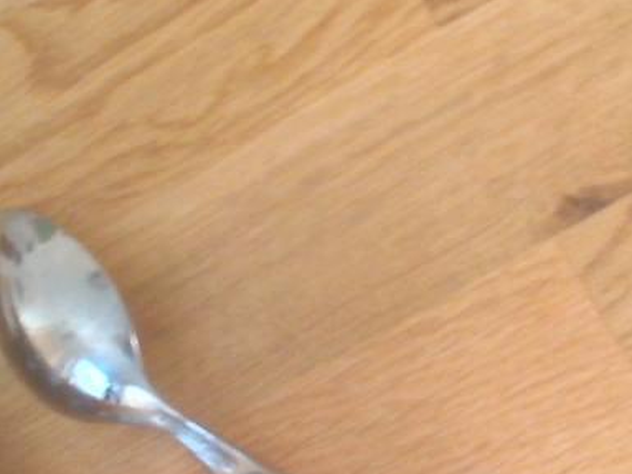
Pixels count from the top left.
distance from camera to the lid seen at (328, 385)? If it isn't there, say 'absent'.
absent
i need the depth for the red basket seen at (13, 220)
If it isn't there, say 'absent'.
absent
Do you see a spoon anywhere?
yes
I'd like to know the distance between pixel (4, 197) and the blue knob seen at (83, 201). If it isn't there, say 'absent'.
absent
